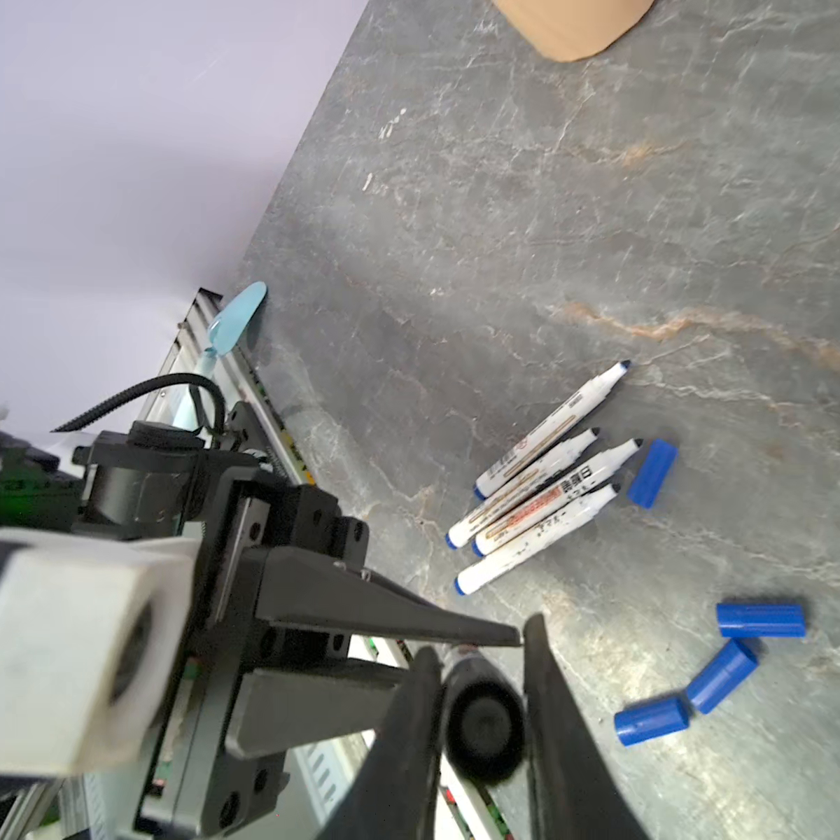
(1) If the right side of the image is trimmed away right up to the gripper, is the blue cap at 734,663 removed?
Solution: yes
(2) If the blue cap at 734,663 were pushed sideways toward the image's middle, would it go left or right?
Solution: left
